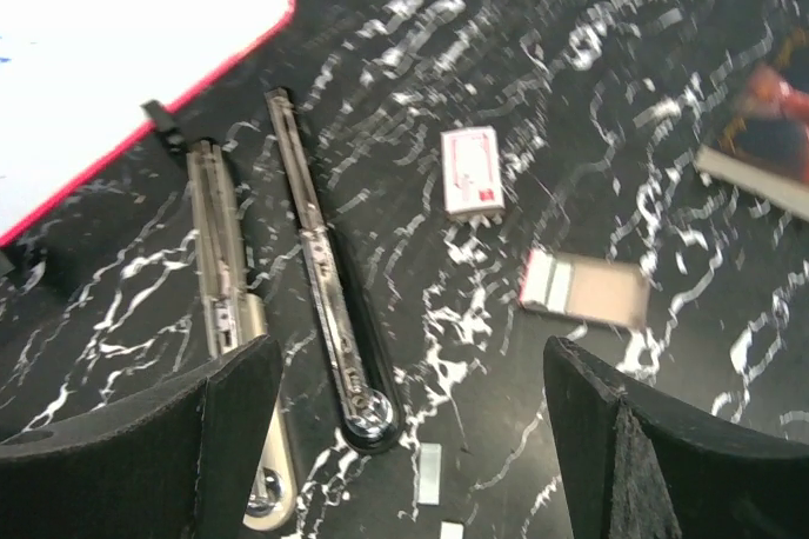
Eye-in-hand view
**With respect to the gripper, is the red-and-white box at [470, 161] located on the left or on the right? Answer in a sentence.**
The red-and-white box at [470, 161] is positioned to the gripper's right.

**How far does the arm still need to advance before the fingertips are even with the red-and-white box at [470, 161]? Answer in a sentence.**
Measured along the approach axis, the fingertips are short of the red-and-white box at [470, 161] by 223 mm.

